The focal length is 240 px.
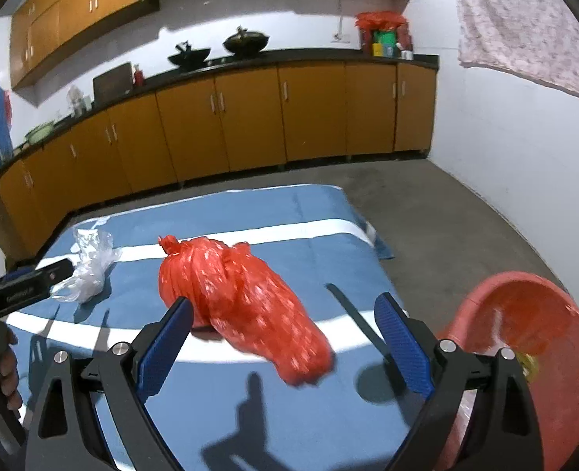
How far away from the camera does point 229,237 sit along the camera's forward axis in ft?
0.91

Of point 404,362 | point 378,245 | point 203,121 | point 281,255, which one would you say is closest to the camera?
point 404,362

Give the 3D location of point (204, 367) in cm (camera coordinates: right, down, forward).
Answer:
(-6.4, 10.0, 15.6)

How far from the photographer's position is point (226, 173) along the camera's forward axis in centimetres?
159.2

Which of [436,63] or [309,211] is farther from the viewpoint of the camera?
[436,63]

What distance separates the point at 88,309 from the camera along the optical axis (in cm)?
19.7

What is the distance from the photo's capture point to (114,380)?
0.05 meters

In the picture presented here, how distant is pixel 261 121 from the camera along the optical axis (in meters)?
1.34

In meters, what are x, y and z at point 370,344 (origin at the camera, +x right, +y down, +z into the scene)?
(0.059, 0.080, 0.157)

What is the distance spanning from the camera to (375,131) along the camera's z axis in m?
1.48

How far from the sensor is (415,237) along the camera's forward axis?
99.2 cm

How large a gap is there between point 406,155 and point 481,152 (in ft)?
2.30

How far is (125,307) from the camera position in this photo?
20.3cm

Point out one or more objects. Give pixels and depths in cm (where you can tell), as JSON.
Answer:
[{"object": "tied red plastic bag", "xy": [242, 289], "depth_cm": 15.0}, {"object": "patterned cloth", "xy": [527, 27]}, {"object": "clear bag", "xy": [90, 266]}, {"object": "red basin", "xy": [551, 352]}]

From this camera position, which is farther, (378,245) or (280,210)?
(378,245)

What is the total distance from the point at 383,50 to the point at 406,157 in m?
0.89

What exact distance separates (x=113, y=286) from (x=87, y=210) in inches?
77.85

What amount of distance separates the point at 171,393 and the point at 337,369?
12.5cm
